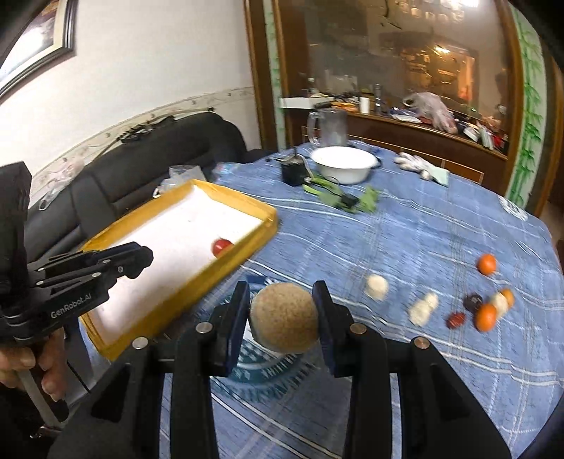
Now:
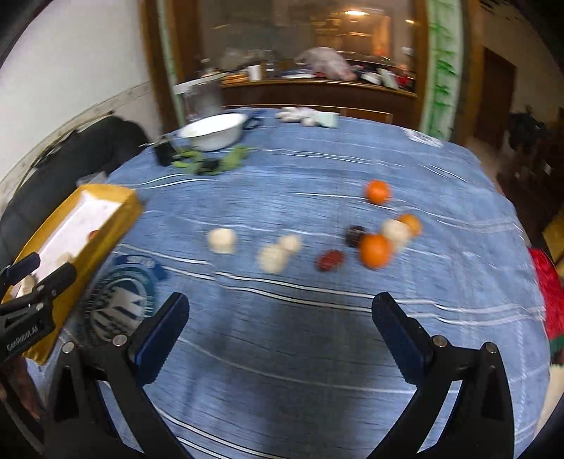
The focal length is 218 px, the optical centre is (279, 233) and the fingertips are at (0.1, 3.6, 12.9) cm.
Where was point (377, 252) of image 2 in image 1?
[489, 319]
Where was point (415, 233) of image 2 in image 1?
[509, 306]
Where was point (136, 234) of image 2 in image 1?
[275, 256]
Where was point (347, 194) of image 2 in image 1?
[464, 260]
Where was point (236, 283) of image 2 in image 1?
[390, 329]
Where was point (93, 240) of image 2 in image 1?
[229, 252]
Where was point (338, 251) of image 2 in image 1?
[462, 313]
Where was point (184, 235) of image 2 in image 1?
[334, 271]
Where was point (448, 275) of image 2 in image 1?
[521, 343]
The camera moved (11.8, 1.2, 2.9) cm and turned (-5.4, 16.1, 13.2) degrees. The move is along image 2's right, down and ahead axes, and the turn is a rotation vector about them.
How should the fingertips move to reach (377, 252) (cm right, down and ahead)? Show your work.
Same point in image 1: (489, 319)
Lens distortion: too large to triangulate
Depth by eye ≈ 18.9 cm
Right of the camera ≈ 9.2 cm
Down from the camera ≈ 1.8 cm
From the fingertips = (right, down, depth) − fingertips = (9.2, 1.8, 18.9) − (0.1, 3.6, 12.9) = (9.1, -1.8, 6.0) cm
Would closing now pinch that exact spot? no
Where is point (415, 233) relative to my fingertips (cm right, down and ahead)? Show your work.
Same point in image 1: (509, 306)
Lens distortion: too large to triangulate
Depth by eye ≈ 20.8 cm
Right of the camera ≈ 15.1 cm
Down from the camera ≈ 0.0 cm
From the fingertips = (right, down, depth) − fingertips = (15.1, 0.0, 20.8) − (0.1, 3.6, 12.9) = (15.0, -3.6, 7.9) cm
Would closing now pinch that exact spot? no
